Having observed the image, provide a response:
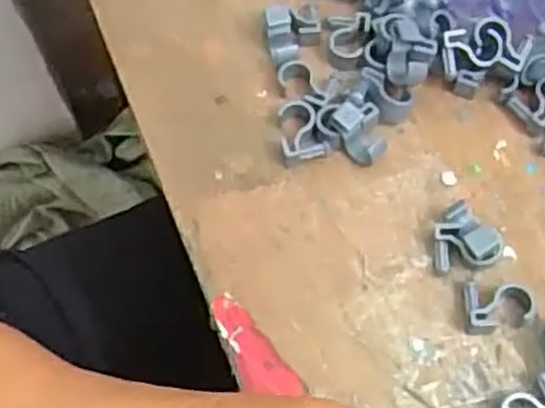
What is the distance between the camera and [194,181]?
30.0 cm

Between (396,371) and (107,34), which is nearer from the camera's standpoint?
(396,371)

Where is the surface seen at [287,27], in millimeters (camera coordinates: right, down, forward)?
(6, -75, 323)

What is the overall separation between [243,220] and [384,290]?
2.39 inches

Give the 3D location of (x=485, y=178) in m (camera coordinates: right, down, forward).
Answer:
(0.087, -0.010, 0.305)

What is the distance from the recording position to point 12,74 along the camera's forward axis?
0.851m

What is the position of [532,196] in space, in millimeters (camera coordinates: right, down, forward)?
(105, -3, 301)

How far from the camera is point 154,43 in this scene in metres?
0.326

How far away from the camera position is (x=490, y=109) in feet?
1.046

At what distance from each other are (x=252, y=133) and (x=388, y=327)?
0.096 m

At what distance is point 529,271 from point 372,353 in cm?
7.0

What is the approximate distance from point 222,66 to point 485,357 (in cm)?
15.9

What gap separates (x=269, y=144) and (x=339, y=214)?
41 mm

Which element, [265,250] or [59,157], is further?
[59,157]

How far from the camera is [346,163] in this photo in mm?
306

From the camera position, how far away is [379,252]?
0.953ft

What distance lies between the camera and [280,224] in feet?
0.968

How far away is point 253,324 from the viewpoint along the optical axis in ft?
0.901

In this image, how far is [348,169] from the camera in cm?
30.5

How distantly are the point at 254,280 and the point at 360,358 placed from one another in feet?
0.160

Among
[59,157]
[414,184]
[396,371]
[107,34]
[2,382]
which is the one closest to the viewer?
[2,382]

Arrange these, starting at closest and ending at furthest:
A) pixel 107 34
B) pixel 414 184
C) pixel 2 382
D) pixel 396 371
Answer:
1. pixel 2 382
2. pixel 396 371
3. pixel 414 184
4. pixel 107 34

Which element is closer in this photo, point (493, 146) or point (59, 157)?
point (493, 146)
